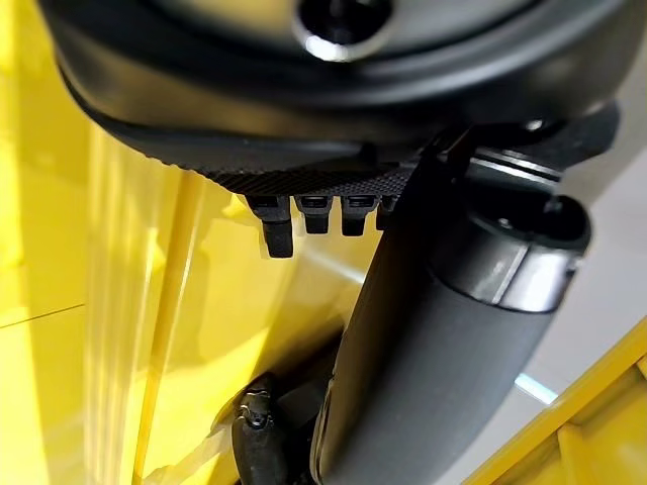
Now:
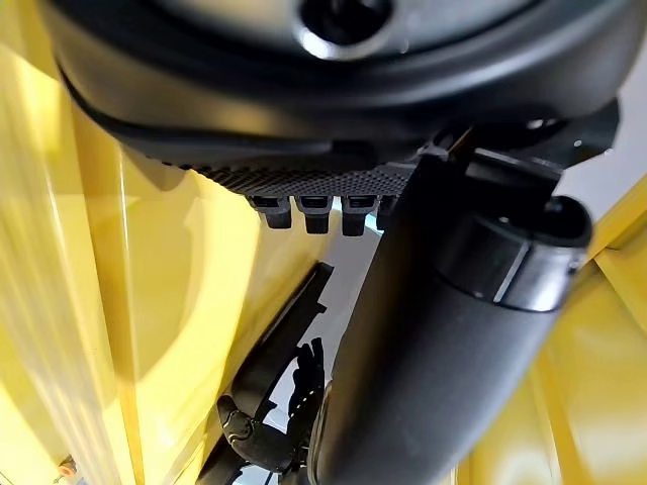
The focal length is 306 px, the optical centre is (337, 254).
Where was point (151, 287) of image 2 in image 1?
[152, 306]
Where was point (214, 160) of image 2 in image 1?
on the gripper
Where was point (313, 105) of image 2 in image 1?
on the gripper
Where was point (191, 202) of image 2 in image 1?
[210, 234]
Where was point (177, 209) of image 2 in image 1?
[194, 236]
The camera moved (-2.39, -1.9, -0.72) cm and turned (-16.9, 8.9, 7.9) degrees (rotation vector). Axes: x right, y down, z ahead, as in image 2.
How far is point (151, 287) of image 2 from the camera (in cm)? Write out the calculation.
In image 1: (152, 306)
Lens distortion: small
With the camera's turn undone = (152, 306) rotated by (16.9, -8.9, -7.9) degrees = (88, 247)
Disparity in x = 88 − 151 = -63 px
Pixels from centre = 88 − 337 = -249 px
Depth = (focal length × move right − pixels from centre × move ahead) ÷ disparity = (306 × (-2.39) − (-249) × (-0.72)) ÷ (-63) = (-731.34 − 179.28) ÷ (-63) = -910.62 ÷ (-63) = 14.5 cm
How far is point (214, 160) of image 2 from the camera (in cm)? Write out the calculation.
In image 1: it moves with the camera, so can't triangulate
Estimated depth ≈ 7.1 cm
